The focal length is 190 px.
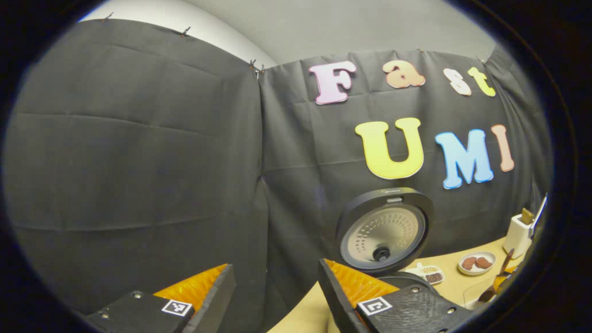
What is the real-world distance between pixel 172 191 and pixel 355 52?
145.6 centimetres

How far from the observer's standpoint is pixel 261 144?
1113 millimetres

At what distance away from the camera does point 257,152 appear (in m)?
1.070

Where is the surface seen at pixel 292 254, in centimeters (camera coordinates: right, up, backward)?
(-0.6, -53.5, -88.3)

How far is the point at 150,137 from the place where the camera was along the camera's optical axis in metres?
0.526

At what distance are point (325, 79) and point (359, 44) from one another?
2.138 meters

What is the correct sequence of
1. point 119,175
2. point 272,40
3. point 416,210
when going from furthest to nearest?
1. point 272,40
2. point 119,175
3. point 416,210

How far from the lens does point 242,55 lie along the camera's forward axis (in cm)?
209.3

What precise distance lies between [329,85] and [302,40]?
2213 mm

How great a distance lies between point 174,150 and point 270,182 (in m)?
0.548

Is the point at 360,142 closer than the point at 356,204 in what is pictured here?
No

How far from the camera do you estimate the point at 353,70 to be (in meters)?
0.998

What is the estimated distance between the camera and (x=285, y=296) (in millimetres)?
862

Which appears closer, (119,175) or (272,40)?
(119,175)

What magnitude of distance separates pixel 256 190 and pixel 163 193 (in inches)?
20.34

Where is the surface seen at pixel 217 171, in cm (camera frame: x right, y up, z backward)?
(-35.9, -2.7, -79.2)

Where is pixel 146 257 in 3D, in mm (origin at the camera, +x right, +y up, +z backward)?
(-506, -363, -403)

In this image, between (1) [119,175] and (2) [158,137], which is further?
(2) [158,137]

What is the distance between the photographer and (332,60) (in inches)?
41.89

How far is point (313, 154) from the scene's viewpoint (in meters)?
0.961

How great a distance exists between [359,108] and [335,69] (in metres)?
0.387

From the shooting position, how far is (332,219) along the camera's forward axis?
85.6cm

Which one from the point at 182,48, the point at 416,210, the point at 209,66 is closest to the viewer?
the point at 416,210
